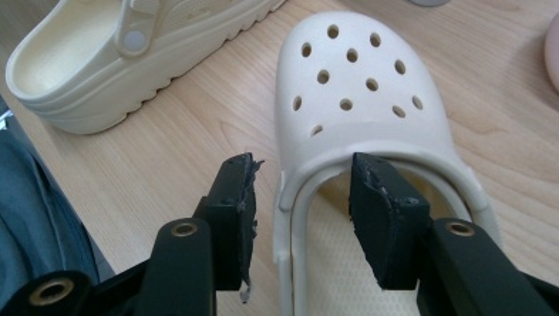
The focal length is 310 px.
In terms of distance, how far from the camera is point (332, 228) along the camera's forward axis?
0.656 feet

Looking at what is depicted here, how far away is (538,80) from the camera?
21.6 cm

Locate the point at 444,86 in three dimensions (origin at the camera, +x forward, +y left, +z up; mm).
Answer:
(225, -120, 52)

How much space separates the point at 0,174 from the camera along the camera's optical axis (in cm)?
24.0

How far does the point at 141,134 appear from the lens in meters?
0.250

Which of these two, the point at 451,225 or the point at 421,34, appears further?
the point at 421,34

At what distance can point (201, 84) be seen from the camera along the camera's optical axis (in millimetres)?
259

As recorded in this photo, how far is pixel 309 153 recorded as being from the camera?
11.2cm

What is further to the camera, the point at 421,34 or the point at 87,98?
the point at 421,34

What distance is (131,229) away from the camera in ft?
0.728

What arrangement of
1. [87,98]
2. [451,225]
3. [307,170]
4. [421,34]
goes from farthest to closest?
1. [421,34]
2. [87,98]
3. [307,170]
4. [451,225]

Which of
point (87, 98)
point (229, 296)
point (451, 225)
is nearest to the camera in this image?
point (451, 225)

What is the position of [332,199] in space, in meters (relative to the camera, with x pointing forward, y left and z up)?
(0.206, -0.035, -0.028)

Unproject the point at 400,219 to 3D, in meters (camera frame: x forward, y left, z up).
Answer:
(0.072, -0.028, -0.014)

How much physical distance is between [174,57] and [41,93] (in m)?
0.094

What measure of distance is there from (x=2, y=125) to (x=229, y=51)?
22.3 cm

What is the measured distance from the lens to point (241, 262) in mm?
77

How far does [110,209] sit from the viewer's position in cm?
23.0

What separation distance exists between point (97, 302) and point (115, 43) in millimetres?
198

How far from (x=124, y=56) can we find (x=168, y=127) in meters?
0.060

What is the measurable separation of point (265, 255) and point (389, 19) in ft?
0.691

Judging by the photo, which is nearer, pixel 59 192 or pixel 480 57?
pixel 480 57

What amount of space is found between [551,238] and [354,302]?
120 mm
